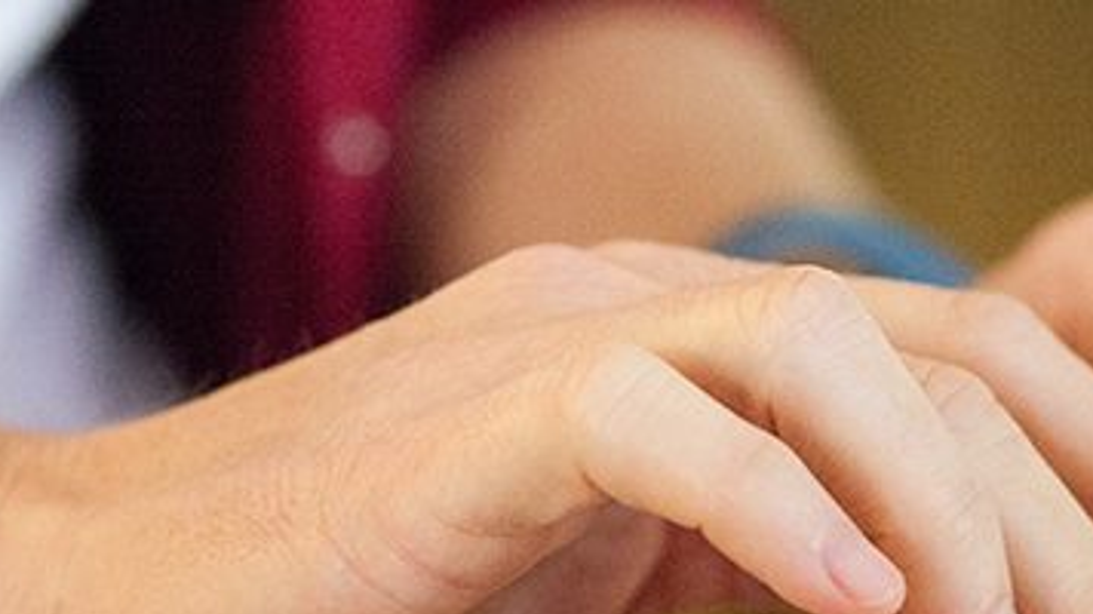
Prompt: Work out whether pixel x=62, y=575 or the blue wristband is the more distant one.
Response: blue wristband

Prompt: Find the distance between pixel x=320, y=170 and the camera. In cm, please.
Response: 88.4

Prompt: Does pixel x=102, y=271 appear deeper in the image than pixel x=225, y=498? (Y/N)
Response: Y.

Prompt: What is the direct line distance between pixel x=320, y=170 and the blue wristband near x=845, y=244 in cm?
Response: 13.0

